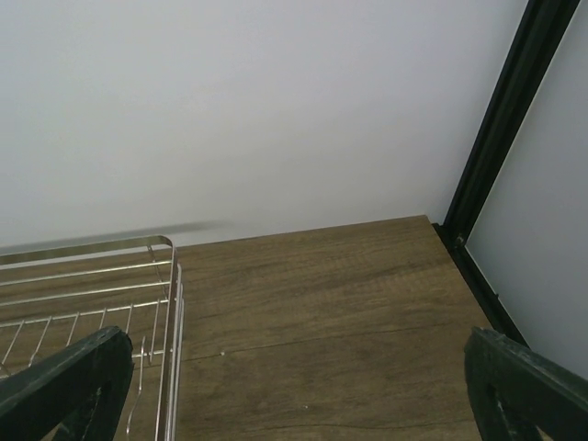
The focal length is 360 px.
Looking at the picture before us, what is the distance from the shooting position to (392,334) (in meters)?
0.394

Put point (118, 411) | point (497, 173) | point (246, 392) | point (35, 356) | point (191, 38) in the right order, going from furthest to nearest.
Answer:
1. point (497, 173)
2. point (35, 356)
3. point (246, 392)
4. point (191, 38)
5. point (118, 411)

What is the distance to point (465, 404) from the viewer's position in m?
0.340

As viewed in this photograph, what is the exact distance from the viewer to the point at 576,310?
1.177 ft

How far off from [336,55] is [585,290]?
335 mm

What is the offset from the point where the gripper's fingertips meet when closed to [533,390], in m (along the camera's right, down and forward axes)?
(0.044, -0.002, -0.027)

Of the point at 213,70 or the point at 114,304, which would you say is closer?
the point at 213,70

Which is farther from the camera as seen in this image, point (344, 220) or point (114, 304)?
point (344, 220)

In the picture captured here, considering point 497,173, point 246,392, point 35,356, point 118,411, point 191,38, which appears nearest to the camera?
point 118,411

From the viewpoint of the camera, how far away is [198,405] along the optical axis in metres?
0.347

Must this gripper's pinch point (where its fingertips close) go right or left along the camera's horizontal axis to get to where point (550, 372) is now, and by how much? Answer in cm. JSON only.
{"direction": "right", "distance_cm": 4.7}

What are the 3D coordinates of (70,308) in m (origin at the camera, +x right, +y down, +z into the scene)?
(-0.270, 0.107, 0.432)

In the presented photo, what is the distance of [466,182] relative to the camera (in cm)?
47.8

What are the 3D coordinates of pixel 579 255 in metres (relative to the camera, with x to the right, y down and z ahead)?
(0.283, 0.035, 0.349)

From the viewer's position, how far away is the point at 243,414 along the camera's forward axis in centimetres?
34.0

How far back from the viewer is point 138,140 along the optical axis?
0.384 m

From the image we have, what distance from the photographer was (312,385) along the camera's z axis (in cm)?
35.8

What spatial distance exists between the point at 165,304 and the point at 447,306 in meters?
0.335

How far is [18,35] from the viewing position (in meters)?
0.302

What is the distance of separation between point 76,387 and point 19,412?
0.014 meters

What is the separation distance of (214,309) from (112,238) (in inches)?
6.91

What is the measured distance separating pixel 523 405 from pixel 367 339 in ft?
1.103

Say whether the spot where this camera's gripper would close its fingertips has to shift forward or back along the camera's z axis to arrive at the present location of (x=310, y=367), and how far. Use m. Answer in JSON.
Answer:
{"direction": "forward", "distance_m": 0.276}

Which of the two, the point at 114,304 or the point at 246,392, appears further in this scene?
the point at 114,304

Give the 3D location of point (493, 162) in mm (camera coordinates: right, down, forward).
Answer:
(249, -72, 440)

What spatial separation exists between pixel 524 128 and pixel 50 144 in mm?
517

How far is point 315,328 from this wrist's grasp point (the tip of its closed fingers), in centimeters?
32.1
